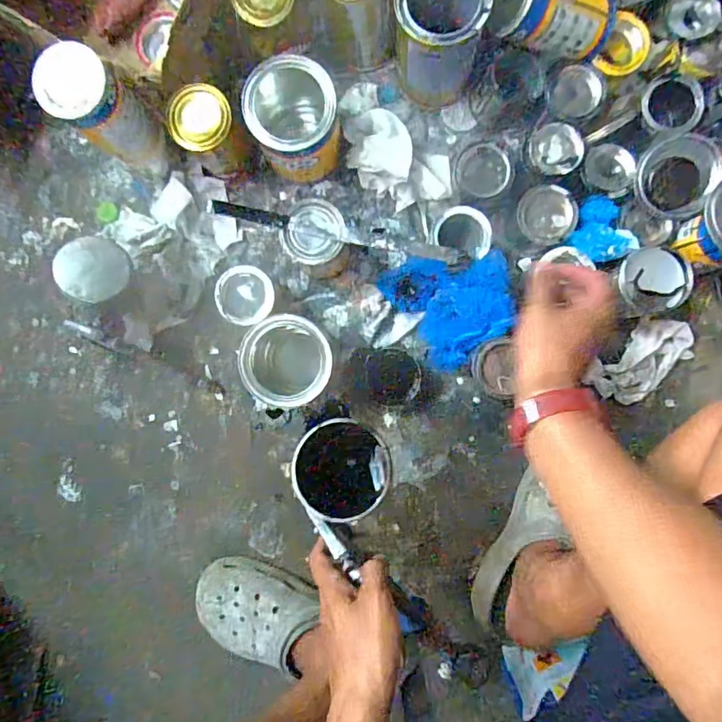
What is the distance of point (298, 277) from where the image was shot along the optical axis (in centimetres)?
70.4

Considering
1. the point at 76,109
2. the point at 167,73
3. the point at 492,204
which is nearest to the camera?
the point at 76,109

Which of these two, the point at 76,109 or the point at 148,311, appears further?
the point at 148,311

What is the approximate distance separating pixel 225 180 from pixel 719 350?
709mm

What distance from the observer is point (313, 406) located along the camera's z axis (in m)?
0.705

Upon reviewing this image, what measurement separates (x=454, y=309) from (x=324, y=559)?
322 mm

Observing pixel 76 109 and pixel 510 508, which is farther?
pixel 510 508

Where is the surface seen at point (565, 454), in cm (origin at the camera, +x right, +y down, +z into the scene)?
(15.7, 7.2, 38.7)

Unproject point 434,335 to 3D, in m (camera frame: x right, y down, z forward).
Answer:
(0.096, -0.033, 0.661)

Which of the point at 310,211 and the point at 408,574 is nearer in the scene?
the point at 310,211

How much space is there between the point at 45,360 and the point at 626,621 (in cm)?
74.9

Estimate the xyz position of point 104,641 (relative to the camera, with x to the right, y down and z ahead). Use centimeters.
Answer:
(-37.4, 40.9, 73.7)

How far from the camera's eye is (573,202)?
0.625 meters

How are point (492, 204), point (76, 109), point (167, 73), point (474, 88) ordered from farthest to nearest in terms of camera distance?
point (492, 204) → point (474, 88) → point (167, 73) → point (76, 109)

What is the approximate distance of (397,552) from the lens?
703 mm

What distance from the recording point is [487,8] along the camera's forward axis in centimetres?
54.7

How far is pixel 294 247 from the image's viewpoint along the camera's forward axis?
1.866 feet

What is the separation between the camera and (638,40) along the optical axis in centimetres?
60.6

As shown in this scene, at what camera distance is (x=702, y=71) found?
23.56 inches

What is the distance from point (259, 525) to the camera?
709 millimetres

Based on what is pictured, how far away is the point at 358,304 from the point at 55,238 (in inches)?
17.26

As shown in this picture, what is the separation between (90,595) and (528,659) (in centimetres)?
60.0

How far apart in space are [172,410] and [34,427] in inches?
7.91
